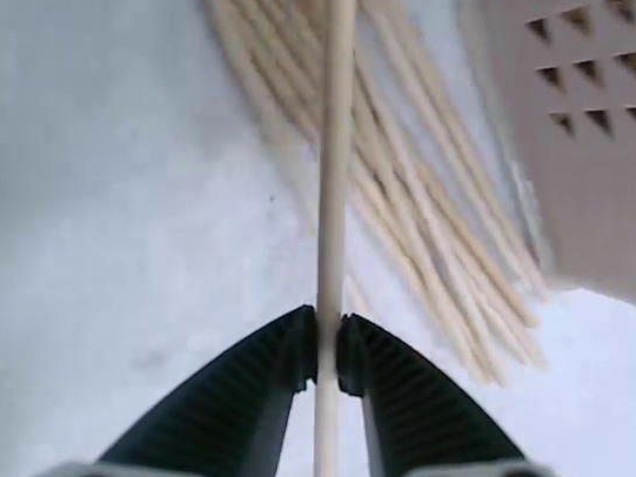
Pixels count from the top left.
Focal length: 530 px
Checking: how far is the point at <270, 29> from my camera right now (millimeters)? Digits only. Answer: 194
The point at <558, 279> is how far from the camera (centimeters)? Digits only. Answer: 25.4
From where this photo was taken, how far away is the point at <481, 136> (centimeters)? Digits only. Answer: 23.5
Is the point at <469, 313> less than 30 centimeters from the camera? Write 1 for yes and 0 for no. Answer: 1
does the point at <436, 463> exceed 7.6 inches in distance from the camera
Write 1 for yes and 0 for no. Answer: 0
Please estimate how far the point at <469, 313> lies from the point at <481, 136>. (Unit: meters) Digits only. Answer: 0.081
